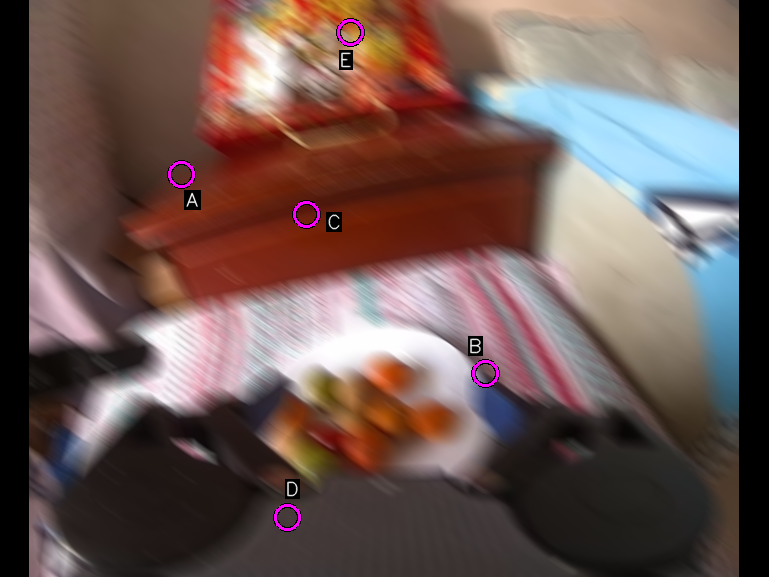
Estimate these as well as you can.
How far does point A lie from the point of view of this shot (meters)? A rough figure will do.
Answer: ~0.65 m
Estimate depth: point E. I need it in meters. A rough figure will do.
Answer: ~0.39 m
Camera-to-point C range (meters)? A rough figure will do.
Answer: ~0.34 m
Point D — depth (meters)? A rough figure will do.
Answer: ~0.04 m
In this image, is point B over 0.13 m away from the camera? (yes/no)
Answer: Yes
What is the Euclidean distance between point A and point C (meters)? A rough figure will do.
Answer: ~0.52 m
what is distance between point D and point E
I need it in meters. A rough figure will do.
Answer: ~0.53 m
